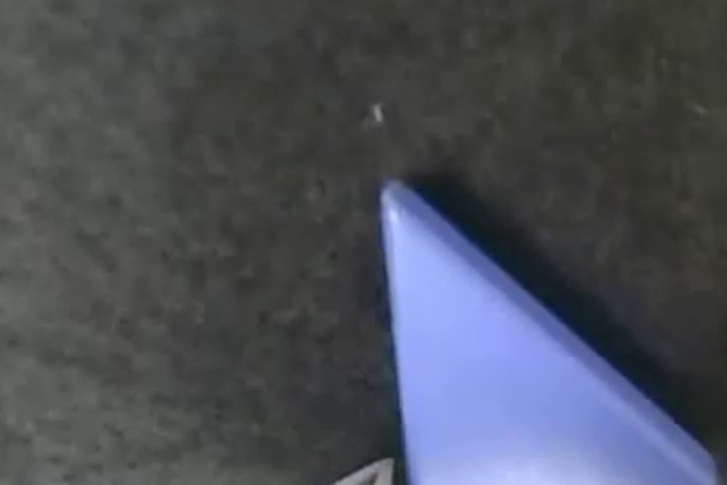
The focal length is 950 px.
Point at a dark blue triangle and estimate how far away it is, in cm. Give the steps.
Position in the image: (549, 471)
Edge pixels: (407, 449), (672, 422)
Size in pixels = sqrt((672 - 407)^2 + (449 - 422)^2) = 266 px
True size ≈ 2.9 cm
Depth = focal length * true size / size in pixels = 950 * 2.9 / 266 = 10.4 cm
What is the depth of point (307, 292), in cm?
10.3
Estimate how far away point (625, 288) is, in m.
0.100
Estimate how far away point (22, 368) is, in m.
0.110
